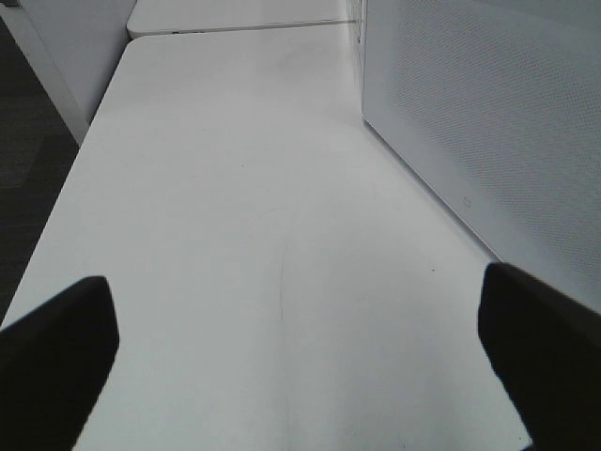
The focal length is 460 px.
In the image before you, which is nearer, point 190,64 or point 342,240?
point 342,240

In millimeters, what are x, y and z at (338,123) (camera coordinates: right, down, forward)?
(47, -97, 552)

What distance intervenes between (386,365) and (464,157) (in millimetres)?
182

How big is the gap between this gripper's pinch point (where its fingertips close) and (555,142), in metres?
0.25

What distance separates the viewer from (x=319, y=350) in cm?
37.3

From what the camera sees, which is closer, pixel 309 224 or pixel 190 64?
pixel 309 224

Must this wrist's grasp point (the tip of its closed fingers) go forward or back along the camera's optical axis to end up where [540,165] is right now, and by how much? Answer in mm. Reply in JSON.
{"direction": "forward", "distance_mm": 197}

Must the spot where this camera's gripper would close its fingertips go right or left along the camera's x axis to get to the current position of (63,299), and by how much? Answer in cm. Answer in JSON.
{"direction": "left", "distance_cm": 5.1}

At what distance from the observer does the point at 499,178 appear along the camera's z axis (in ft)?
1.19

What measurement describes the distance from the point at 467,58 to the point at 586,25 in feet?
0.33

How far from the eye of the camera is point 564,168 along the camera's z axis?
0.30 metres

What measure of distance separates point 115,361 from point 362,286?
21.4 centimetres

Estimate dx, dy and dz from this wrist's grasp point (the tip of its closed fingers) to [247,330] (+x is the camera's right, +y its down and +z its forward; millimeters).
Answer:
(-43, 73, 269)

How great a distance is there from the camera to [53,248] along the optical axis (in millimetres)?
464

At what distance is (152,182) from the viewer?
0.51m

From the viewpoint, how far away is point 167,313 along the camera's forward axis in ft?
1.33

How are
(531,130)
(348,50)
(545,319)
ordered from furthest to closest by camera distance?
(348,50), (531,130), (545,319)

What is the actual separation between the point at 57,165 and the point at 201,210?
4.497 ft

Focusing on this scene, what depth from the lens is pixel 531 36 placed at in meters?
0.28

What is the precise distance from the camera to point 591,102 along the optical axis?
10.42 inches

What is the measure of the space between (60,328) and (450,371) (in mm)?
323

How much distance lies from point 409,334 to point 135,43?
1.928 feet

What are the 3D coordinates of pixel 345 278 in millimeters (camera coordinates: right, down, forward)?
(41, 66, 415)

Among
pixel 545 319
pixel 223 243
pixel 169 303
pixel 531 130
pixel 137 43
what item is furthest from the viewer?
pixel 137 43

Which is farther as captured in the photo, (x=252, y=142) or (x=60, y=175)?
(x=60, y=175)

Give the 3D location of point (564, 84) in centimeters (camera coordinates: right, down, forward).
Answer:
(15.7, -7.1, 27.6)

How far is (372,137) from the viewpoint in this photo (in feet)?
1.75
